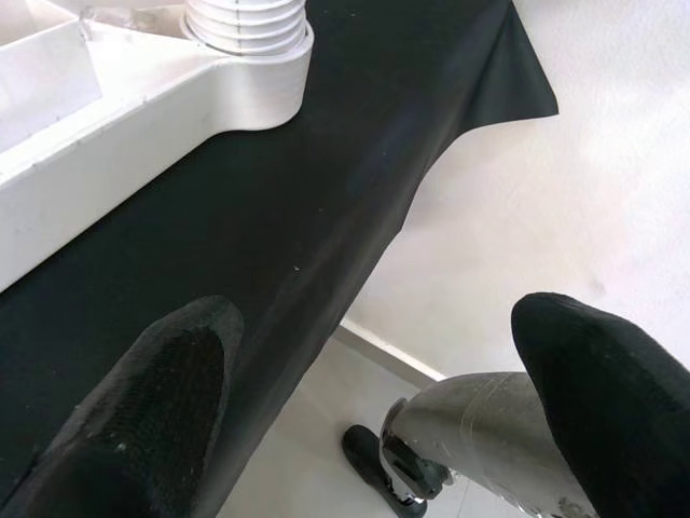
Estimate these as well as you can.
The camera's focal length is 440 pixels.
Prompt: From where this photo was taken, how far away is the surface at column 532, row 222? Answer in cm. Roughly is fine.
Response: 57 centimetres.

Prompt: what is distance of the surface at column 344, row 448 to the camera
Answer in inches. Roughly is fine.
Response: 34 inches.

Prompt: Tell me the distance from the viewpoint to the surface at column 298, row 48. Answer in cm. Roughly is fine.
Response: 20 centimetres.

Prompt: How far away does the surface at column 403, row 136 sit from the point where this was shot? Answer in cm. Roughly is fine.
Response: 25 centimetres.

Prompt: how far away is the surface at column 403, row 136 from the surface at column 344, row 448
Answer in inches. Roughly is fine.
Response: 30 inches.

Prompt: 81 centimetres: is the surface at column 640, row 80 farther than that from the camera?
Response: Nope.

